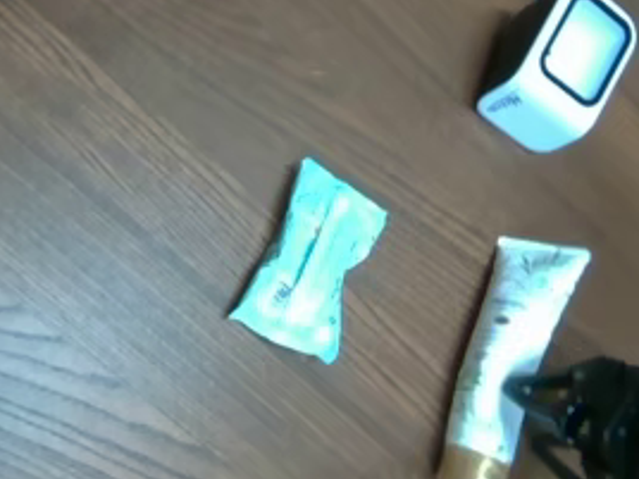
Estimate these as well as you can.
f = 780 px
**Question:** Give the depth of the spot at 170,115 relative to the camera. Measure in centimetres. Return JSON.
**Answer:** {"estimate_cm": 54.3}

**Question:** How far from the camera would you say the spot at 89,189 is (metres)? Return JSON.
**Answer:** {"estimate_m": 0.502}

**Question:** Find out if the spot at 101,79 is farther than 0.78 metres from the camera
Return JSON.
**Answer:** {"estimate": false}

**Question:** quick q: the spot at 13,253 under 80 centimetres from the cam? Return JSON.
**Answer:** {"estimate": true}

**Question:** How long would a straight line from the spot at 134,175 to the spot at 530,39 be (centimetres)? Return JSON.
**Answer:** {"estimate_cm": 36.3}

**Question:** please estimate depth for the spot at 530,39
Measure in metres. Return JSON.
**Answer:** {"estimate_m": 0.672}

